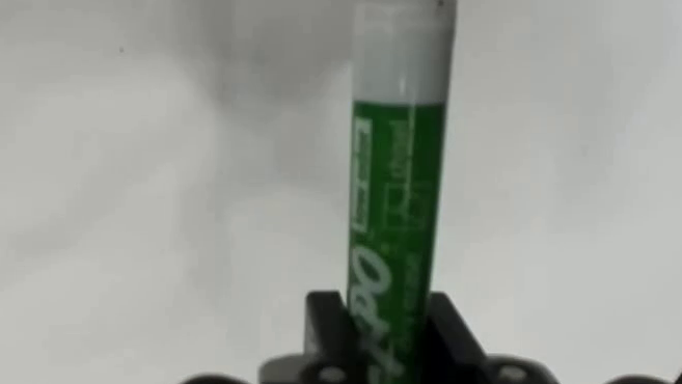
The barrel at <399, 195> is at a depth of 153 mm.
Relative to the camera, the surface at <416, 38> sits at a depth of 145 mm.
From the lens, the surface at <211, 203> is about 280 mm away.
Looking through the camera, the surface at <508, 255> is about 300 mm away.
